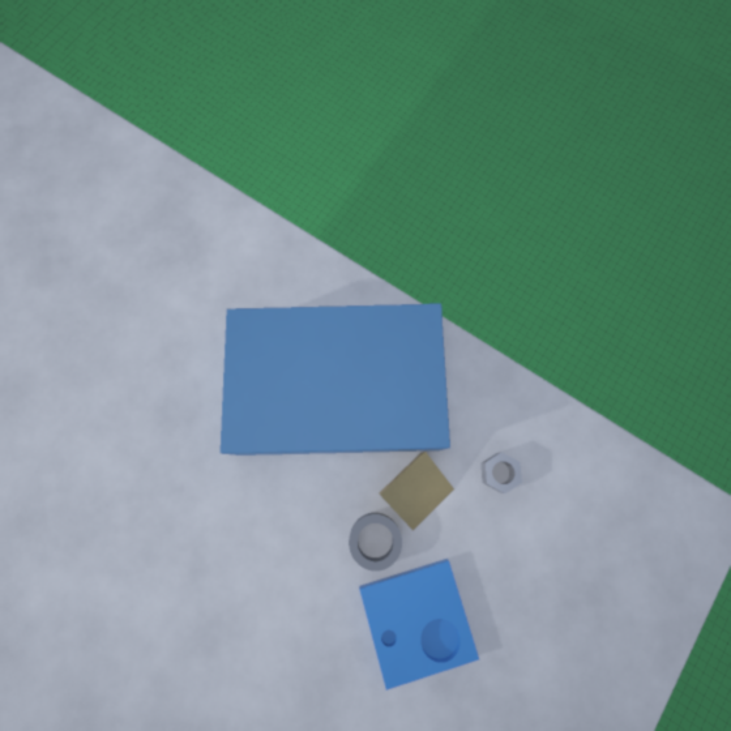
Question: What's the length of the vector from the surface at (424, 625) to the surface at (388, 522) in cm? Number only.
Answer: 9.1

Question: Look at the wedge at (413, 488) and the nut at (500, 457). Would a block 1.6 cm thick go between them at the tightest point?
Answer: Yep.

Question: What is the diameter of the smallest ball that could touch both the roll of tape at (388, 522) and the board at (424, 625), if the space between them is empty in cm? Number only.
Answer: 1.1

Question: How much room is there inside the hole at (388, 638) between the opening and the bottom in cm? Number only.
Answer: 0.7

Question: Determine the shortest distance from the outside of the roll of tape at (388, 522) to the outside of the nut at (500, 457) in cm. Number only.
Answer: 9.0

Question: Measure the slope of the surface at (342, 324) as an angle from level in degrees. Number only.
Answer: 0

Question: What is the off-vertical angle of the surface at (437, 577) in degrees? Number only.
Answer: 90

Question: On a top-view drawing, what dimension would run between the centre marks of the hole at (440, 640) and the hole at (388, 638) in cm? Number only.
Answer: 4.4

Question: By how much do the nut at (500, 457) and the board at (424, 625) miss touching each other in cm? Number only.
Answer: 7.6

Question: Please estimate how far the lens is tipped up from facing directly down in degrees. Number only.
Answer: 13

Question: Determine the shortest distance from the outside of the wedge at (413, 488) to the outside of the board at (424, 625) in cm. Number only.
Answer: 3.1

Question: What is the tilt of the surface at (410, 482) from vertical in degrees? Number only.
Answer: 51

